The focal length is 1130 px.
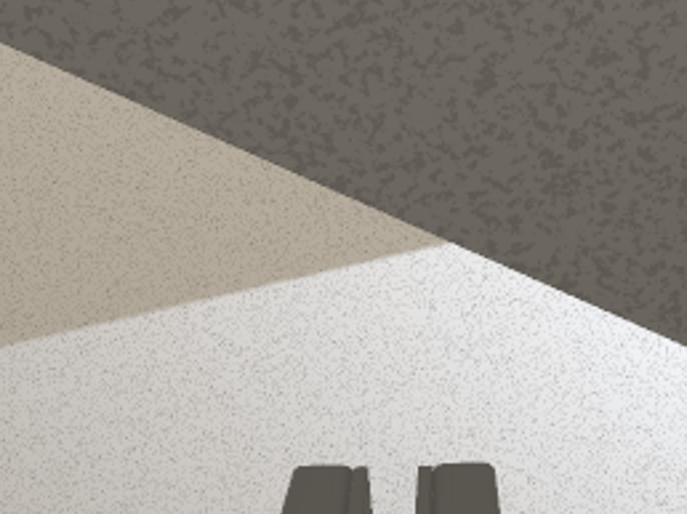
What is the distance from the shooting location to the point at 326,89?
33.0 centimetres

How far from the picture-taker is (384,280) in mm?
1266

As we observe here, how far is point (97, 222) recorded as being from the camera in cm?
127.3

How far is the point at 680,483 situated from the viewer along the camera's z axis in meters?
1.388

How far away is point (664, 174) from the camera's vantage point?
1.083ft

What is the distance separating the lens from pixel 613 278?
1.165ft

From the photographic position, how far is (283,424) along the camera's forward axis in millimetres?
1416
